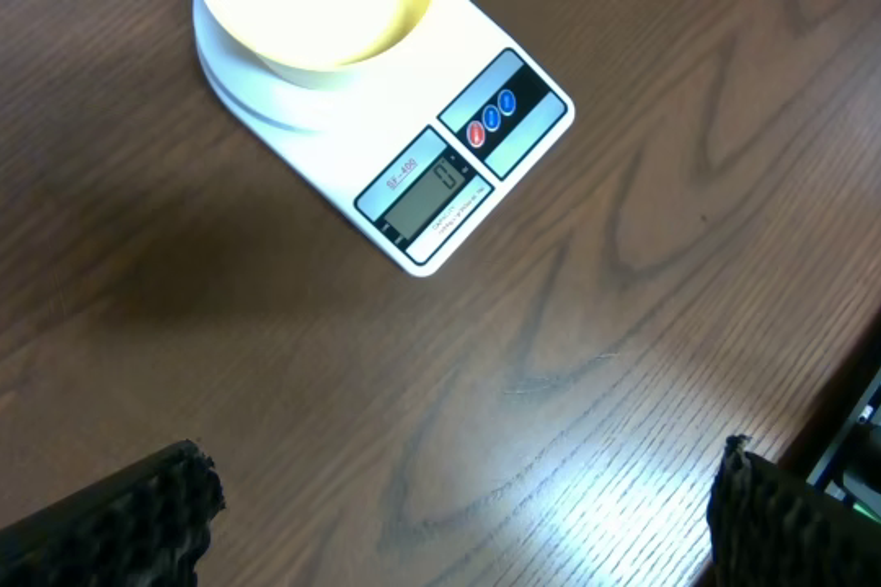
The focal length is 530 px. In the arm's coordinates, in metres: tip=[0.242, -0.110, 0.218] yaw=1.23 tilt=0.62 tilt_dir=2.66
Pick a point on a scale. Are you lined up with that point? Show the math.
Scale: pixel (416, 141)
Spot straight below the gripper: (429, 410)
Gap right in the image ≈ -0.012 m
Gap up in the image ≈ 0.158 m
Image right, in the arm's axes = (cos(yaw), sin(yaw)) = (cos(1.23), sin(1.23)) = (0.334, 0.942)
Image up, in the arm's axes = (-sin(yaw), cos(yaw)) = (-0.942, 0.334)
Move = gap right × image right + gap up × image up = -0.012 × (0.334, 0.942) + 0.158 × (-0.942, 0.334) = (-0.153, 0.041) m
Target = tip + move = (0.242, -0.110) + (-0.153, 0.041) = (0.089, -0.069) m
Length of the move = √((-0.153)² + 0.041²) = 0.158 m
Lined up (within 0.02 m)? 0.158 ≥ 0.02, so no
